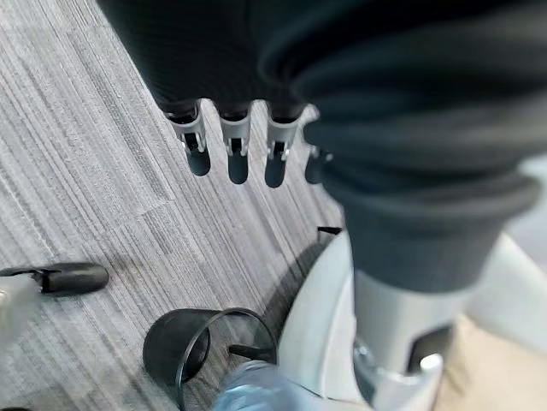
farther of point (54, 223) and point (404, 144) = point (54, 223)
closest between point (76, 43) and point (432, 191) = point (432, 191)
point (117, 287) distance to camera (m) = 0.595
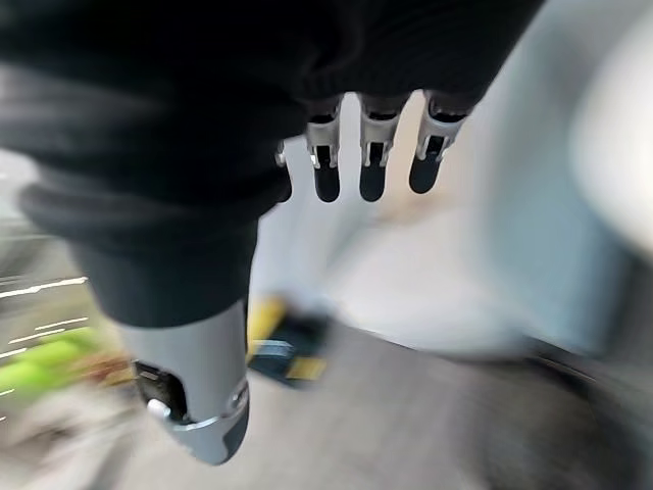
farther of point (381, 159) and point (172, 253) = point (381, 159)
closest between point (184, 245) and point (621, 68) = point (184, 245)
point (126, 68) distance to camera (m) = 0.043
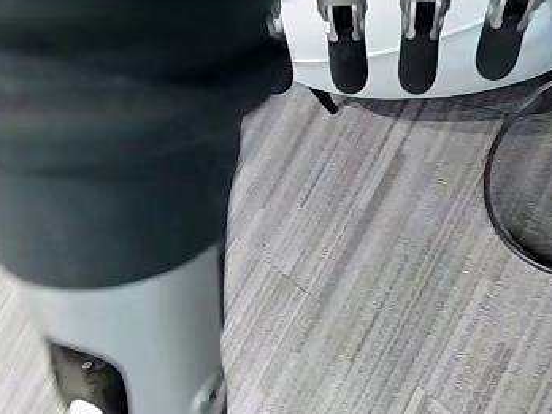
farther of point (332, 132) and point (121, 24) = point (332, 132)
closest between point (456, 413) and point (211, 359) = point (211, 359)
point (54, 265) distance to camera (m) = 0.065
